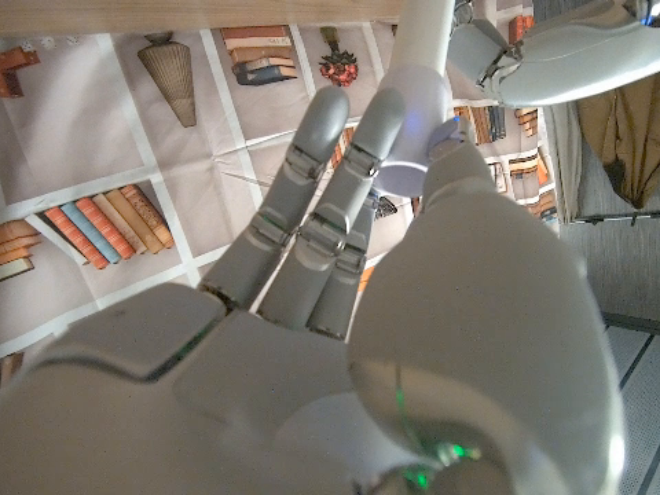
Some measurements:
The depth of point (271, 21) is 57.5 centimetres.
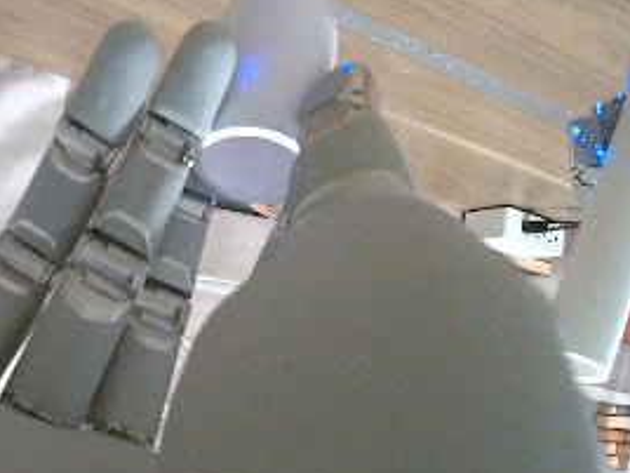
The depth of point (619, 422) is 105.1 centimetres.
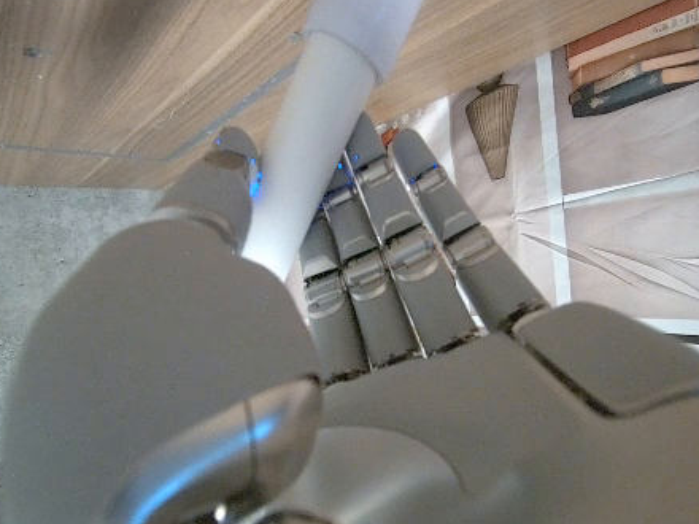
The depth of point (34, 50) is 31.6 centimetres.
